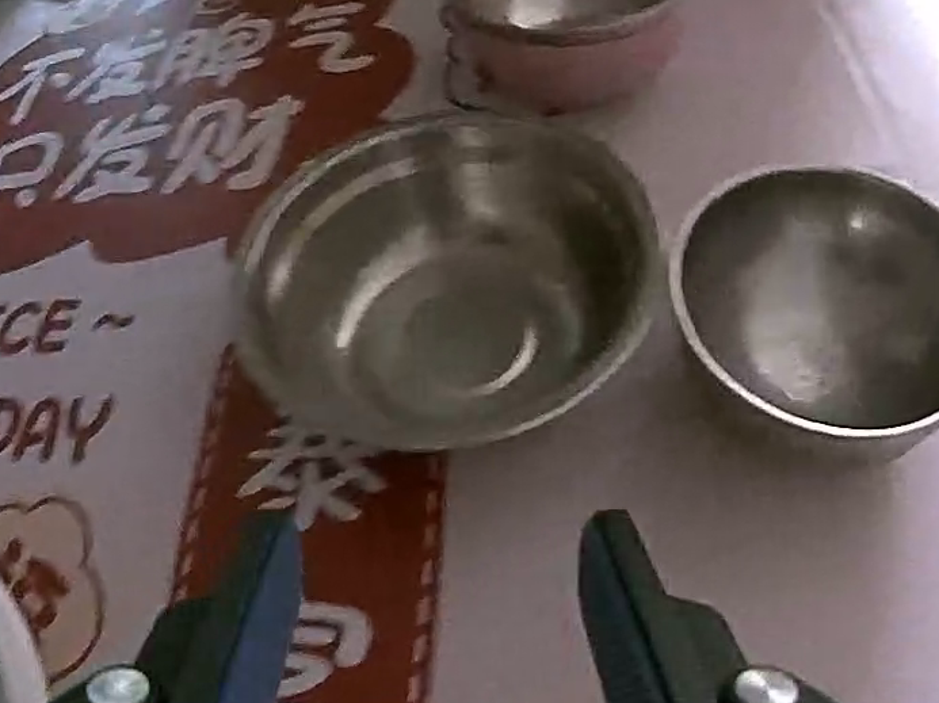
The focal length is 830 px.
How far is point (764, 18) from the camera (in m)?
0.423
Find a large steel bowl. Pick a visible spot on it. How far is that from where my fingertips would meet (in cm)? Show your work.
Where the fingertips would meet: pixel (445, 543), depth ≈ 12.9 cm
Large steel bowl: pixel (449, 278), depth ≈ 33.9 cm
Forward = object depth - fingertip depth = 33.9 - 12.9 = 21.0 cm
Right of the fingertips ≈ 0.3 cm
Down from the fingertips ≈ -5.2 cm
Distance = sqrt(forward^2 + right^2 + down^2) = sqrt(21.0^2 + 0.3^2 + (-5.2)^2) = 21.6 cm
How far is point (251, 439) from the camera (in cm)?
30.9
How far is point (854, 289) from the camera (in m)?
0.266
